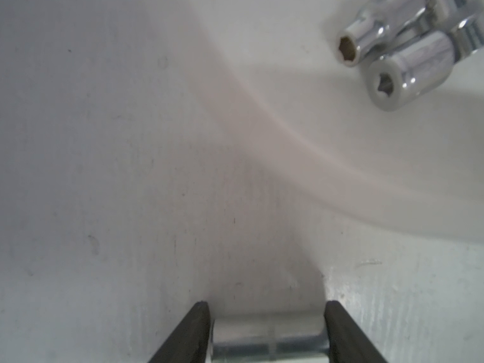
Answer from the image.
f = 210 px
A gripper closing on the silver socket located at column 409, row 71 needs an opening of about 18 mm.
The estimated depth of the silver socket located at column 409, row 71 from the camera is 78 mm.
